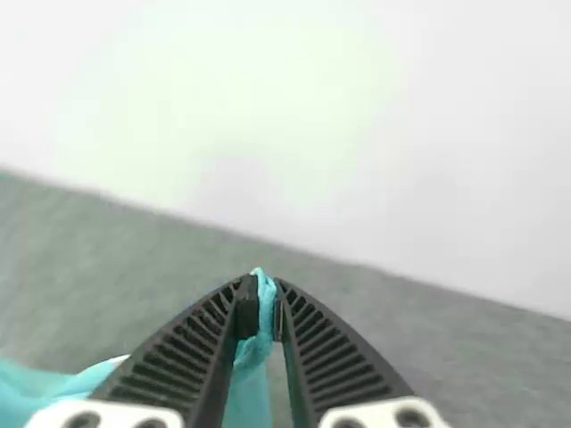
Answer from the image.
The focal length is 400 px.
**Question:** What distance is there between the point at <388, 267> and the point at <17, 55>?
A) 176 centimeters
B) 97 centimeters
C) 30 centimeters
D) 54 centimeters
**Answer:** D)

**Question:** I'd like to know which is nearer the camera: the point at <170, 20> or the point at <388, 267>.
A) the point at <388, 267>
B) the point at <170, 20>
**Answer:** B)

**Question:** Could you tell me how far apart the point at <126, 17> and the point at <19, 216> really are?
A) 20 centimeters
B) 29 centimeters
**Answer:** B)

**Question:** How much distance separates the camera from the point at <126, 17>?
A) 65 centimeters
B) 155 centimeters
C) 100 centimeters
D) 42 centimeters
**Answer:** D)

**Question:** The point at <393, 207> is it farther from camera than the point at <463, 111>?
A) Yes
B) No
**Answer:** A)

